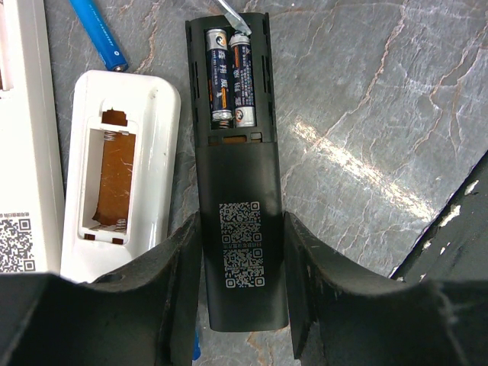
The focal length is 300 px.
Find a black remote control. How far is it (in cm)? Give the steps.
Pixel: (239, 175)
Opposite edges: (197, 168), (278, 162)
Size in pixels = √((278 − 197)² + (168 − 162)²) = 81 px
True size ≈ 3.8 cm
Distance = focal length × true size / size in pixels = 300 × 3.8 / 81 = 14.1 cm
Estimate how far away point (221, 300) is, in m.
0.141
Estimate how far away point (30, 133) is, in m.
0.135
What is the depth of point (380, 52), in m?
0.145
